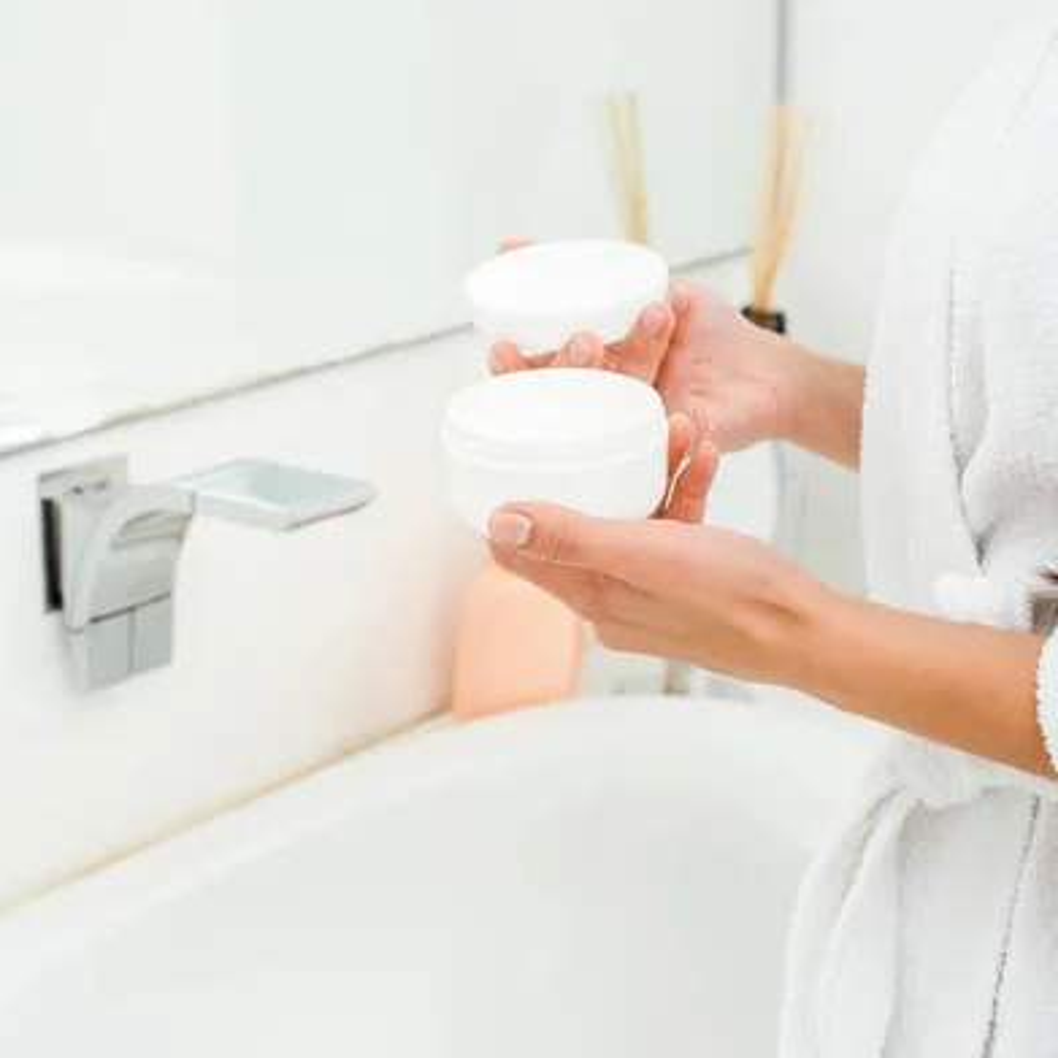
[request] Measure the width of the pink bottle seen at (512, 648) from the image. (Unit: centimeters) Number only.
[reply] 8.1
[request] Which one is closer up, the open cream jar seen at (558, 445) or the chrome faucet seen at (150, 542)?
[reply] open cream jar
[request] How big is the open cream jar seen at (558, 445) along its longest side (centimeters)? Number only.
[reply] 9.3
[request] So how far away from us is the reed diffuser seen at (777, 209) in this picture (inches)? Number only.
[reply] 73.1
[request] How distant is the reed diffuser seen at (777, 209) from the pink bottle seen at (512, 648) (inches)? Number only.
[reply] 14.7
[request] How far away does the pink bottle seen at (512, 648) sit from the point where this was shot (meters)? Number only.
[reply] 1.697
